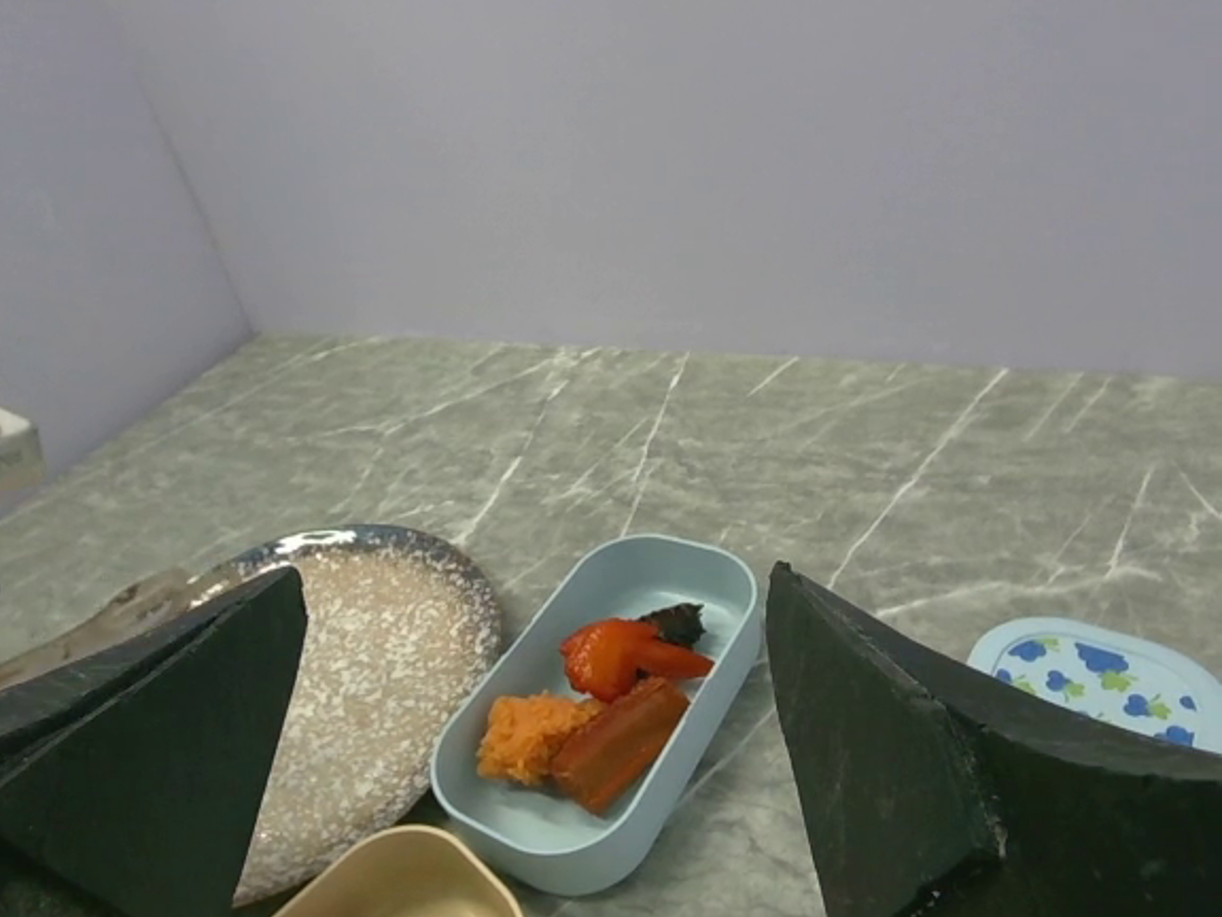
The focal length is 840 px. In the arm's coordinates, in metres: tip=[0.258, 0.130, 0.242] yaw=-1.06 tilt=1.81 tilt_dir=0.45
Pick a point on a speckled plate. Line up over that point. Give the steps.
Speckled plate: at (404, 612)
Where the gripper would land: below the picture
Error right in the picture ≈ -0.153 m
Error up in the picture ≈ 0.258 m
Picture right, in the arm's axes = (cos(yaw), sin(yaw)) = (cos(-1.06), sin(-1.06)) = (0.489, -0.872)
Picture up, in the arm's axes = (-sin(yaw), cos(yaw)) = (0.872, 0.489)
Move = error right × picture right + error up × picture up = -0.153 × (0.489, -0.872) + 0.258 × (0.872, 0.489) = (0.150, 0.260) m
Goal = tip + move = (0.258, 0.130) + (0.150, 0.260) = (0.408, 0.390) m
Distance to move = √(0.150² + 0.260²) = 0.300 m
Lined up before moving (within 0.02 m)? 0.300 ≥ 0.02, so no
